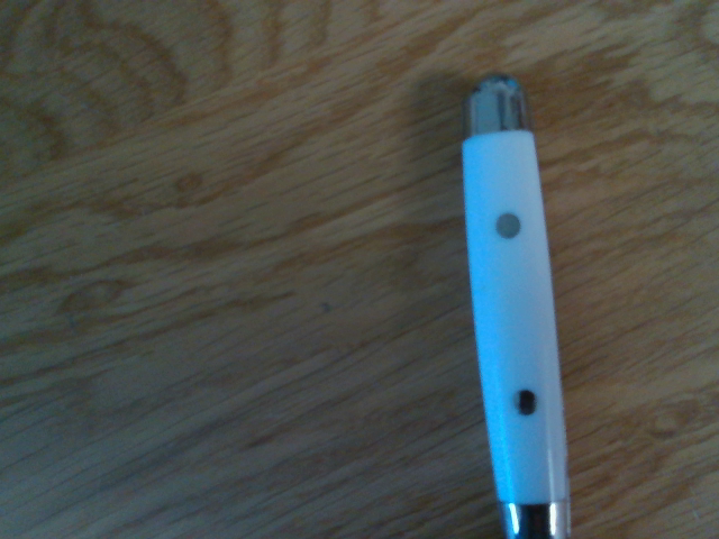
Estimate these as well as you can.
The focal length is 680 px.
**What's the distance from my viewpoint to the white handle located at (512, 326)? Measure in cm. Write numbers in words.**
Fourteen centimetres.

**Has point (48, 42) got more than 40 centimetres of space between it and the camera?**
Nope.

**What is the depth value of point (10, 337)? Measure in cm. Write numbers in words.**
Fifteen centimetres.

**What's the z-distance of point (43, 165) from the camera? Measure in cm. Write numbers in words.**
Fifteen centimetres.

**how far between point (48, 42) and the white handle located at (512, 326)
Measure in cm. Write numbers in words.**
Twelve centimetres.

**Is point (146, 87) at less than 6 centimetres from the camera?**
Nope.

